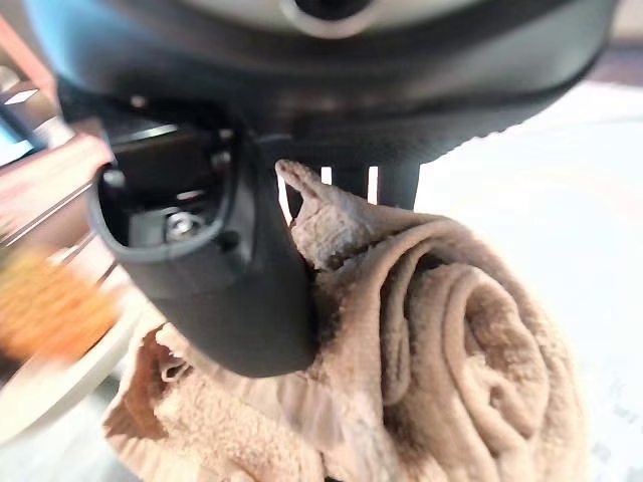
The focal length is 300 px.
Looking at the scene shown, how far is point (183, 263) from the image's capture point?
1.93 inches

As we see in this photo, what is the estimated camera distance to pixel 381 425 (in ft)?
0.221

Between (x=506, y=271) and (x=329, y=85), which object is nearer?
(x=329, y=85)

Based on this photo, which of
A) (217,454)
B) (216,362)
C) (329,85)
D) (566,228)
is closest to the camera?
(329,85)

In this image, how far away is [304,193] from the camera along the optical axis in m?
0.089

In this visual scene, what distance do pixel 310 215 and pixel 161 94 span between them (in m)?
0.047

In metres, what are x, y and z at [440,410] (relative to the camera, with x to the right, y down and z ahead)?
(0.027, 0.036, 0.068)

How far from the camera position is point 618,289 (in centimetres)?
13.2

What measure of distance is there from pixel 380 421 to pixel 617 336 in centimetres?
11.7

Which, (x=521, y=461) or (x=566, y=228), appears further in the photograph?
(x=566, y=228)

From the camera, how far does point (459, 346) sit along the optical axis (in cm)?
7.1

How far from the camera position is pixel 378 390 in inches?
2.65

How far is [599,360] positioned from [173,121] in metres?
0.161

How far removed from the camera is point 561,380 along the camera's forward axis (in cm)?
7.8

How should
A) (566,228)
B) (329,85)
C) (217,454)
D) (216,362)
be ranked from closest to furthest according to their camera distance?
1. (329,85)
2. (216,362)
3. (217,454)
4. (566,228)

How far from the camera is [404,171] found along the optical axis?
0.296ft

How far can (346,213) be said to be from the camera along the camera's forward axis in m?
0.082

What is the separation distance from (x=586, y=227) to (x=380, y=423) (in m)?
0.172

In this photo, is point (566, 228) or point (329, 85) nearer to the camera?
point (329, 85)

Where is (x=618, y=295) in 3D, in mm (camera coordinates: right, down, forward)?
(130, 20, 130)

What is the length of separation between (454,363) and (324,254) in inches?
1.63

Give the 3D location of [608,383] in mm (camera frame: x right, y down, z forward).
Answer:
(106, 49, 109)
